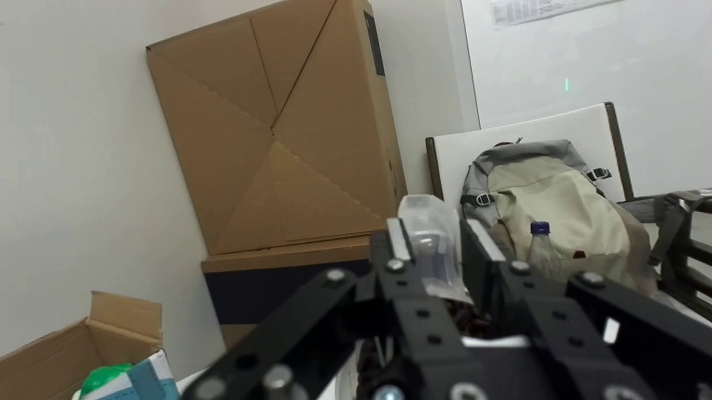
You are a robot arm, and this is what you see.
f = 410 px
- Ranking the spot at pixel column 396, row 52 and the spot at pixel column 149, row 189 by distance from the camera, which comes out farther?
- The spot at pixel column 396, row 52.
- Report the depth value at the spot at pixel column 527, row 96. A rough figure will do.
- About 143 centimetres.
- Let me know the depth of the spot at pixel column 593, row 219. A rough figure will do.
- About 83 centimetres.
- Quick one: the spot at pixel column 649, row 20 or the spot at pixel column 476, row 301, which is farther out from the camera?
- The spot at pixel column 649, row 20.
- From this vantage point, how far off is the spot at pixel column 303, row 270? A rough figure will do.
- About 110 centimetres.
